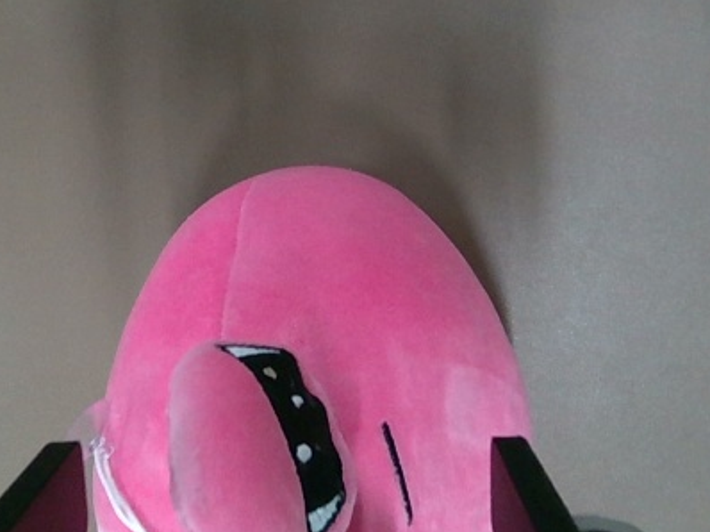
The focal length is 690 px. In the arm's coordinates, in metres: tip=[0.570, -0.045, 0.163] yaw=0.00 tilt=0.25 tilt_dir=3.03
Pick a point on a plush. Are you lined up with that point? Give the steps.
Plush: pixel (313, 340)
Going straight down, the gripper lands at: (288, 450)
Offset right in the picture ≈ -0.005 m (measured in the arm's xy plane; from this camera angle, the point appears right of the landing spot)
Offset up in the picture ≈ 0.015 m
Picture right, in the arm's axes = (cos(yaw), sin(yaw)) = (cos(0.00), sin(0.00)) = (1.000, 0.000)
Picture up, in the arm's axes = (-sin(yaw), cos(yaw)) = (0.000, 1.000)
Move = offset right × picture right + offset up × picture up = -0.005 × (1.000, 0.000) + 0.015 × (0.000, 1.000) = (-0.005, 0.015) m
New position = tip + move = (0.570, -0.045) + (-0.005, 0.015) = (0.565, -0.030) m
Distance to move = √((-0.005)² + 0.015²) = 0.016 m
Lined up (within 0.02 m)? 0.016 < 0.02, so yes
